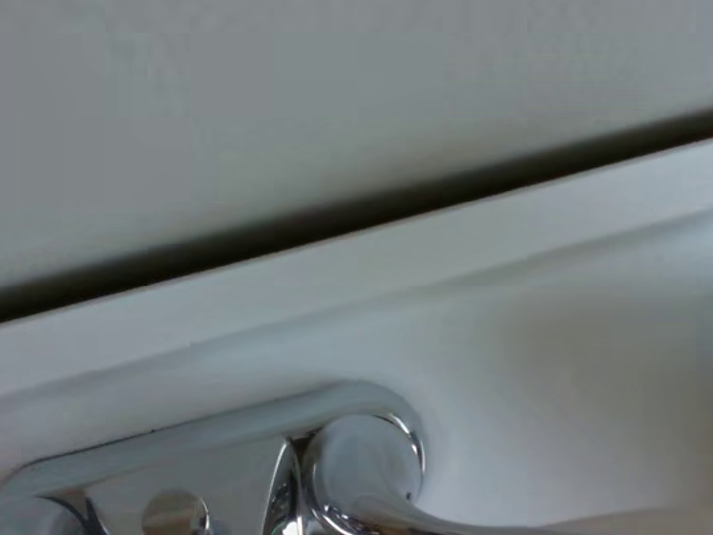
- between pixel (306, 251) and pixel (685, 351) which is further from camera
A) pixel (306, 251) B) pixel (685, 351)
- B
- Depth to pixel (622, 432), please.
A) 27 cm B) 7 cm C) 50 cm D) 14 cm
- A
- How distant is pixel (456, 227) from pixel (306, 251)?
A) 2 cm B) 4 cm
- B
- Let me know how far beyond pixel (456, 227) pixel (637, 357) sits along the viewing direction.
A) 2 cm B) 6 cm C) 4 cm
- B
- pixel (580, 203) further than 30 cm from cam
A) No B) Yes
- A
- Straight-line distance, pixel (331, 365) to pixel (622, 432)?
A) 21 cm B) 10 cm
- B
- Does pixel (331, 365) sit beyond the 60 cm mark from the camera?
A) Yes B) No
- B
